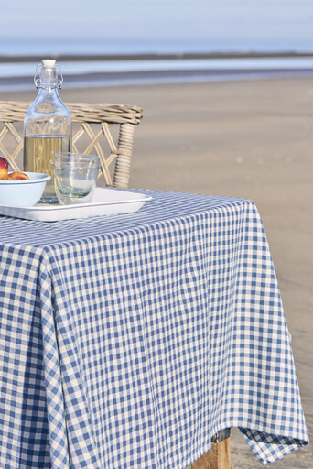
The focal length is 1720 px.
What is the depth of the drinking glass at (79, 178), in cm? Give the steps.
Edges: (74, 153), (74, 204)
Real span ≈ 10.1 cm
Span in the image = 204 - 153 = 51 px
Distance from the camera = focal length × real span / span in the image = 1720 × 10.1 / 51 = 340.6 cm
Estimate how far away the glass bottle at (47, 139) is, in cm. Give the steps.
Edges: (47, 59), (47, 202)
Real span ≈ 29.5 cm
Span in the image = 202 - 59 = 143 px
Distance from the camera = focal length × real span / span in the image = 1720 × 29.5 / 143 = 354.8 cm
